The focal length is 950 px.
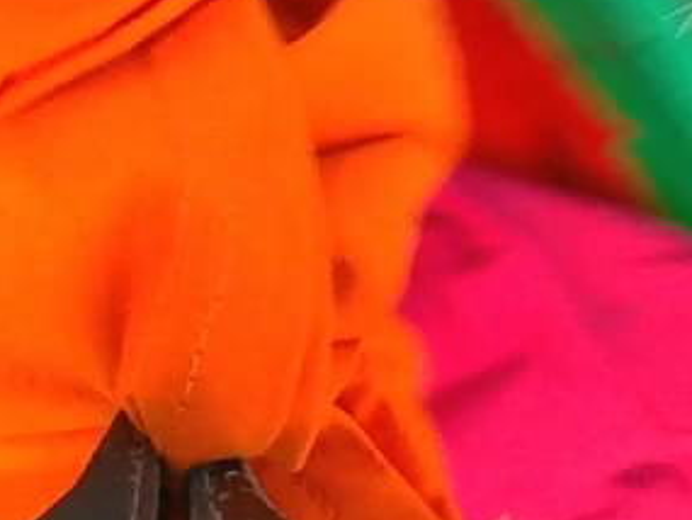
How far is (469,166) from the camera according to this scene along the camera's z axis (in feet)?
0.767

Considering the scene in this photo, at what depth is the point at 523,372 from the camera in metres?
0.222

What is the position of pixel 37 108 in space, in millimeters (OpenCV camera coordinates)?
(-45, -22, 136)

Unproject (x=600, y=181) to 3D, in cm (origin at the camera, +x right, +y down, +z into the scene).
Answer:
(6.1, -1.9, 24.5)

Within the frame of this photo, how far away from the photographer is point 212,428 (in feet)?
0.391

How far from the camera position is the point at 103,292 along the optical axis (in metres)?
0.127

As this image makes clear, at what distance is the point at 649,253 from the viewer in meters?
0.236

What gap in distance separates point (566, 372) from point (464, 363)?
25mm

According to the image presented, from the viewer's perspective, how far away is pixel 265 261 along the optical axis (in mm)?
126

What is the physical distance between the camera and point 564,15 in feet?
0.738

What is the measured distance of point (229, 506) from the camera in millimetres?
101

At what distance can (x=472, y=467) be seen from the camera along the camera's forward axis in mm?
220

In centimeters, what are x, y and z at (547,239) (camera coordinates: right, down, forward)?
(4.6, -0.4, 23.1)
